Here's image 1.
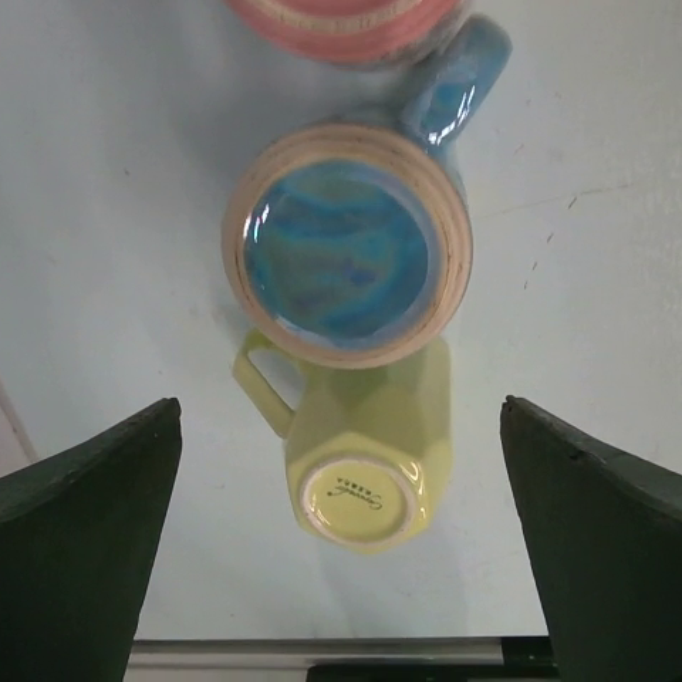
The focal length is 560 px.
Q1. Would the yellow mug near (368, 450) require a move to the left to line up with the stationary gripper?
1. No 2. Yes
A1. 2.

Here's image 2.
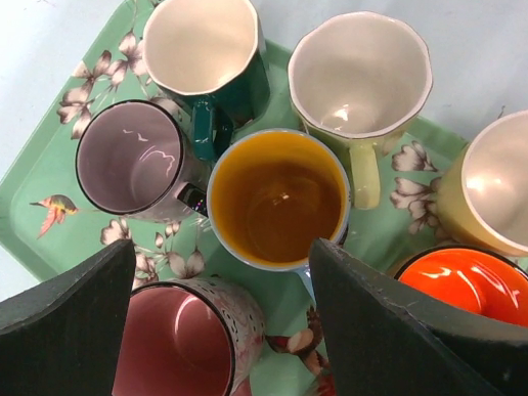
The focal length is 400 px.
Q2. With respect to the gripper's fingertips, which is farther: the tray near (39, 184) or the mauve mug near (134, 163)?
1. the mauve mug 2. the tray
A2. 2.

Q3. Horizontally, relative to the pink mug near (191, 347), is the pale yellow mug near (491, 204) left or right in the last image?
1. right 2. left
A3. 1.

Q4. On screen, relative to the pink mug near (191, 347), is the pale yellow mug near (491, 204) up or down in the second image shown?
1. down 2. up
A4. 2.

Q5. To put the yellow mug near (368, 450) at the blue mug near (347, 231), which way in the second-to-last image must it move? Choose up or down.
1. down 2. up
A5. 2.

